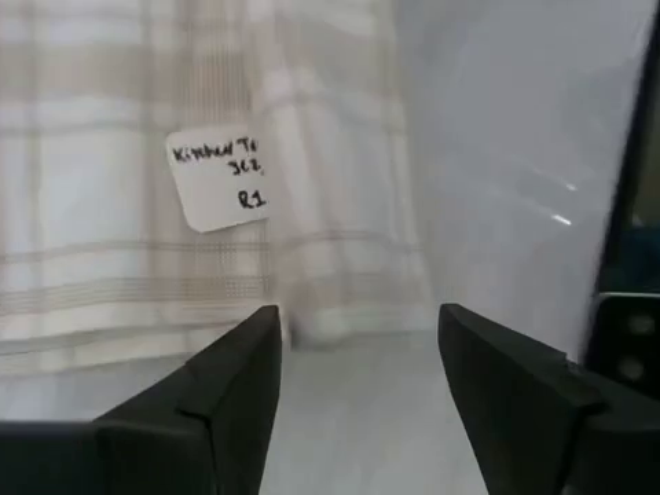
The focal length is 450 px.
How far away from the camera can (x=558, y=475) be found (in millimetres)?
62

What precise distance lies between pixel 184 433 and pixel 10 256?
12.1 cm

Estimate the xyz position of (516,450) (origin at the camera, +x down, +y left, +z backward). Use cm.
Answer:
(3.3, -3.0, -7.3)

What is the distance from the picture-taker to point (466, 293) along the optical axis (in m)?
0.18

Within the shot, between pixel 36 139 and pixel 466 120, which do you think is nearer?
pixel 36 139

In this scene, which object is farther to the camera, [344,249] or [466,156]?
[466,156]

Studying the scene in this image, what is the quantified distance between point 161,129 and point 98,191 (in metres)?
0.03

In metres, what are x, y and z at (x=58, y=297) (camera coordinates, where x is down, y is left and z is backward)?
(0.016, 0.086, -0.137)

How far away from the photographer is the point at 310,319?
14.1cm

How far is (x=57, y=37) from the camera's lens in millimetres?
145

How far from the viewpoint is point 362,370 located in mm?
163

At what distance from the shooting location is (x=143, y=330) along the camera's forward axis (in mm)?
144

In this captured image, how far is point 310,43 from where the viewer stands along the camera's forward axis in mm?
154

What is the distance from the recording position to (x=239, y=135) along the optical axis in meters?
0.16

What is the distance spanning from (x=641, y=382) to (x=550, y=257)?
57 millimetres

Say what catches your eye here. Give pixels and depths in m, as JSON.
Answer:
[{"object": "small white label", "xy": [219, 179], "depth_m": 0.156}]

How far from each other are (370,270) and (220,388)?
0.302 ft

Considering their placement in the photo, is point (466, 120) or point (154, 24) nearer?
point (154, 24)
